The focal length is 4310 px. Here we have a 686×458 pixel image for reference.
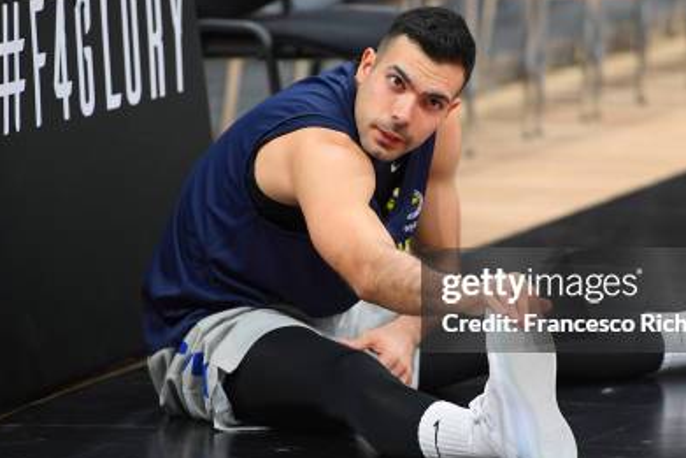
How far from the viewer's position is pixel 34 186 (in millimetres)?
8654

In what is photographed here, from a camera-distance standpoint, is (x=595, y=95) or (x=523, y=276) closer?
(x=523, y=276)

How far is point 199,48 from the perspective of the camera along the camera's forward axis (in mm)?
9836

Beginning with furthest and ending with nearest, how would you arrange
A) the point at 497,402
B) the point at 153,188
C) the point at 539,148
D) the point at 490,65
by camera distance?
the point at 490,65 → the point at 539,148 → the point at 153,188 → the point at 497,402

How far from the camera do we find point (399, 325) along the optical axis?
318 inches

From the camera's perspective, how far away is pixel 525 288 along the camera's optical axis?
23.3ft

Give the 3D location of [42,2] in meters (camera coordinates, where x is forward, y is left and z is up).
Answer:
(8.70, 0.61, 0.46)

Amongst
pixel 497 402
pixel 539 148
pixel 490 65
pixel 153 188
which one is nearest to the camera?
pixel 497 402

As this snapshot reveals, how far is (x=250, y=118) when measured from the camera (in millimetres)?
8085

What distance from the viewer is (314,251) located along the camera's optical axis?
8066 millimetres

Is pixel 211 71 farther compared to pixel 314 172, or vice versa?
pixel 211 71

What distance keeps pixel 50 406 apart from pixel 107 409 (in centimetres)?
15

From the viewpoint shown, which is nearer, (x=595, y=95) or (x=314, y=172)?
(x=314, y=172)

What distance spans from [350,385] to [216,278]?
0.55 m

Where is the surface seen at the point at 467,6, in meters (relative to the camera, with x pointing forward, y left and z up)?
(15.59, -0.45, 0.81)

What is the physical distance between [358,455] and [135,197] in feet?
5.93

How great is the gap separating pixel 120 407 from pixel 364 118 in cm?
118

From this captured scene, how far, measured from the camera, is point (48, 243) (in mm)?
8754

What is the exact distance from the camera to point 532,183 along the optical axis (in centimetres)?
1368

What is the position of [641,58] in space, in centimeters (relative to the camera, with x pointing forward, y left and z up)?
(1734, -120, 68)

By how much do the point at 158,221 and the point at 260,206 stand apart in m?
1.58

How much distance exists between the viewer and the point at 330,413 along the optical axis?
304 inches

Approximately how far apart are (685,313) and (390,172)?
61cm
